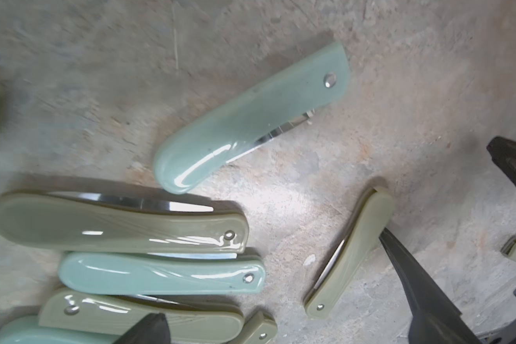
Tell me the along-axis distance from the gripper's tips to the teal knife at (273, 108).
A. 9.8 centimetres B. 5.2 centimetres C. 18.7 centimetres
B
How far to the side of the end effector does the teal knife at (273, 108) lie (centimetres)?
0.8 centimetres to the left
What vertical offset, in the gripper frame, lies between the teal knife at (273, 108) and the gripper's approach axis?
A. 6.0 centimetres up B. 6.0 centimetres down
A
